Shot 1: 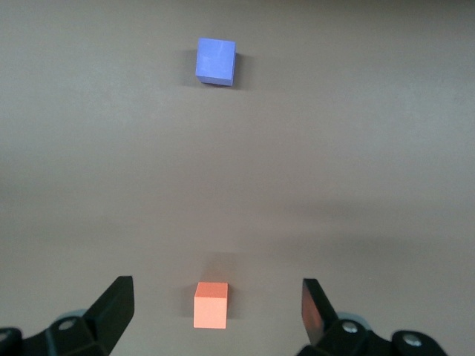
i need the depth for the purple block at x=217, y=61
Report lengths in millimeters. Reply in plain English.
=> The depth is 463 mm.
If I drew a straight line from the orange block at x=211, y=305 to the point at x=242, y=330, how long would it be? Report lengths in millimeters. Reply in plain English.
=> About 121 mm, straight-line.
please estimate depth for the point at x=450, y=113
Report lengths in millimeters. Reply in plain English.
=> The camera is 533 mm from the point at x=450, y=113.
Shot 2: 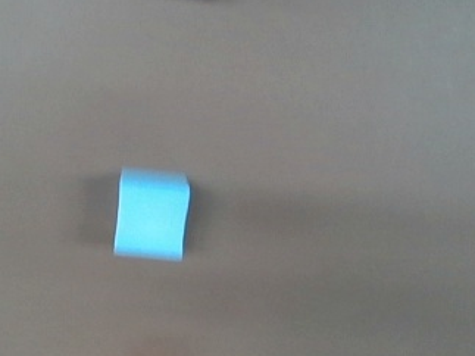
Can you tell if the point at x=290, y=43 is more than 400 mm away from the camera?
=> Yes
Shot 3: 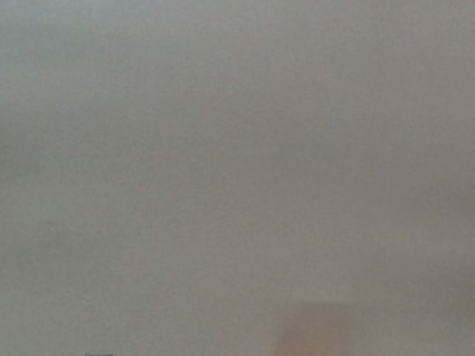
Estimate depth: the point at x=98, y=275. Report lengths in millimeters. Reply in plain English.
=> Roughly 605 mm from the viewpoint.
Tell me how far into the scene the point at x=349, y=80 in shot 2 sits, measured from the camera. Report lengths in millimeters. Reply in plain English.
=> Depth: 540 mm.
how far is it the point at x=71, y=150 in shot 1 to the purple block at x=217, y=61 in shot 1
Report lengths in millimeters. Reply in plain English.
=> approx 321 mm
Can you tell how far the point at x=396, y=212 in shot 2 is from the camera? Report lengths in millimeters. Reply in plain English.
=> The camera is 572 mm from the point at x=396, y=212 in shot 2.
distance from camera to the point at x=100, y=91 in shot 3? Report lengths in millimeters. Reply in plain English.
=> I'd say 569 mm.
